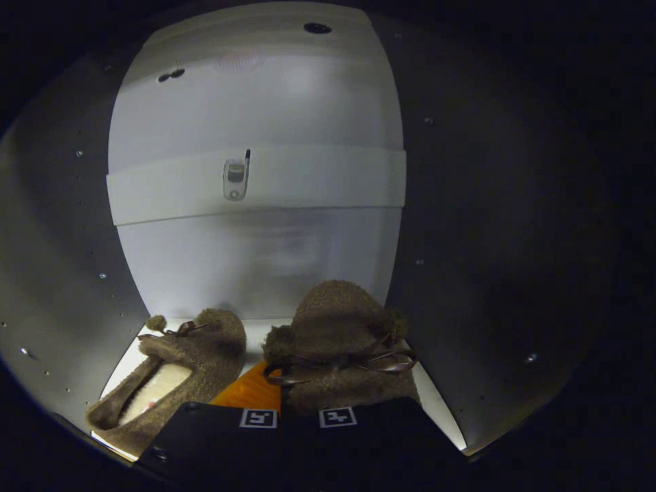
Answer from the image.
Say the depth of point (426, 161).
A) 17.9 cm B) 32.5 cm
A
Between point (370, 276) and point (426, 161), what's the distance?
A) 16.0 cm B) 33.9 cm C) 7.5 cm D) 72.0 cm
A
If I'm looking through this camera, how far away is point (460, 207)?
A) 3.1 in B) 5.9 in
B
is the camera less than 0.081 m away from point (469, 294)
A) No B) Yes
A
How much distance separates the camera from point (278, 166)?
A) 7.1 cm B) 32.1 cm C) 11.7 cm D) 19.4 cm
D
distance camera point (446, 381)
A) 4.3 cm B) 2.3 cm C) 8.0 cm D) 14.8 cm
D
